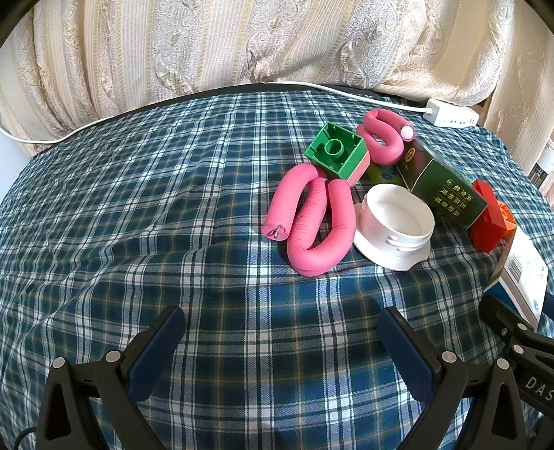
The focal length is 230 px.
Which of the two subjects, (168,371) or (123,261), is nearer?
(168,371)

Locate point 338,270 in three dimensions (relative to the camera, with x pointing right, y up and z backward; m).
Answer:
(0.036, -0.026, -0.129)

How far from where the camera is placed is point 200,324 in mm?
107

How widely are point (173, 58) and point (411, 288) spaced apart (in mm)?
464

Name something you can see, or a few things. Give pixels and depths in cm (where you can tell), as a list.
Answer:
- green block (335, 149): 15.4 cm
- white cap (394, 227)
- checked tablecloth (169, 220): 15.2 cm
- bent pink foam roller (317, 227): 13.5 cm

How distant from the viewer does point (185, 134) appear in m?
0.245

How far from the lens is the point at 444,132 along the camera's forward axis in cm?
28.8

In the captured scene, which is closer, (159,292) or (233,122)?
(159,292)

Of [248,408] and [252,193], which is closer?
[248,408]

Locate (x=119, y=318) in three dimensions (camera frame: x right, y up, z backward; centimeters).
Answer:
(-9.5, -5.4, -10.4)

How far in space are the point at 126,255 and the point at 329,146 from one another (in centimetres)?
16.0

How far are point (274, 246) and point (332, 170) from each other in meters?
0.062

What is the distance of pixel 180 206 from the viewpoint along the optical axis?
0.162 meters

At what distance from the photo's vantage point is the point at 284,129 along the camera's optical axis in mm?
241

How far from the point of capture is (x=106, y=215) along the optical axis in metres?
0.163

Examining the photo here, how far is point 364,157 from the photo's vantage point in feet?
0.500

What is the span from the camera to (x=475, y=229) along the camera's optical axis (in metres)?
0.135

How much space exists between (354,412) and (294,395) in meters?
0.032
